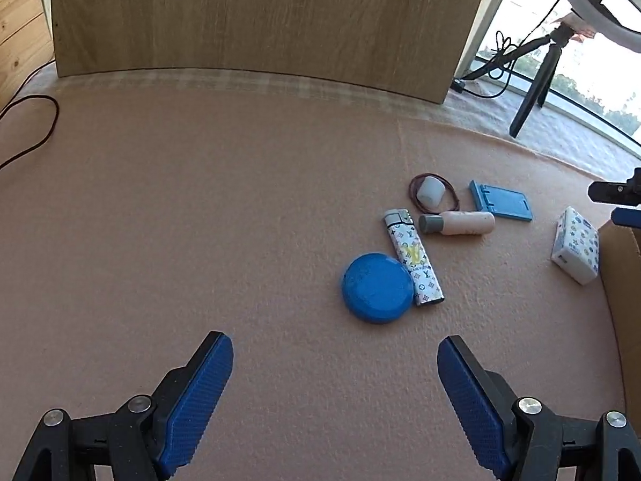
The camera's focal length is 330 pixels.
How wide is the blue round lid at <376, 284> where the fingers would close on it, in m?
0.049 metres
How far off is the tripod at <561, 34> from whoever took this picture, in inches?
12.3 inches
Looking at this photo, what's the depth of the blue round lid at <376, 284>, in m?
0.220 metres
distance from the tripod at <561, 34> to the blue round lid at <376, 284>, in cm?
44.9 centimetres
